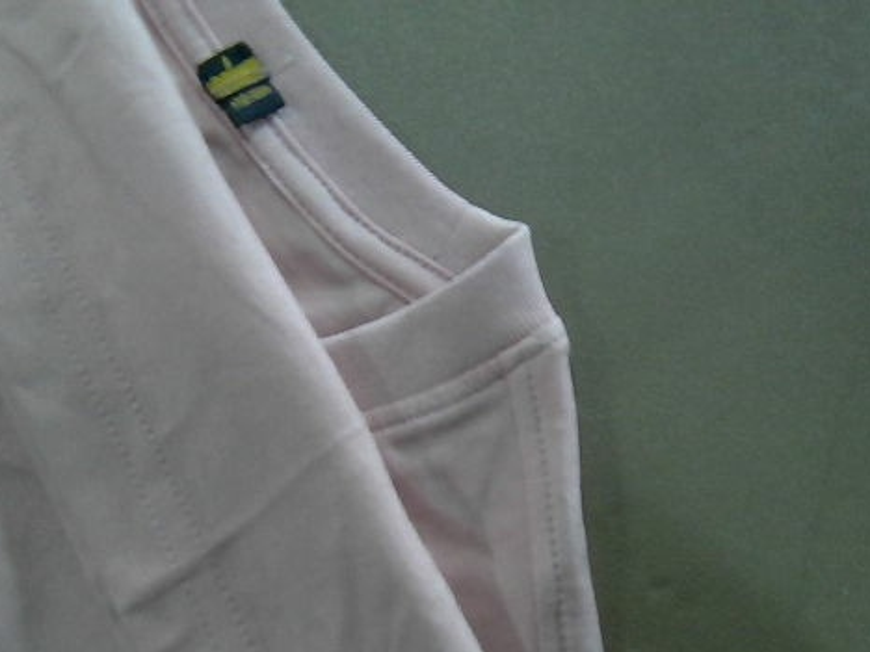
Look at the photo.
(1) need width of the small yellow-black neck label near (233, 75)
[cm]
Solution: My estimate is 1.2 cm.
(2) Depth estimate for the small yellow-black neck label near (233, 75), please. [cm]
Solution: I'd estimate 17.4 cm.
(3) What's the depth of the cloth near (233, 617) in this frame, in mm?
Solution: Around 157 mm.
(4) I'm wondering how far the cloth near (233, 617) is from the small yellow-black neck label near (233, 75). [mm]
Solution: Approximately 108 mm.
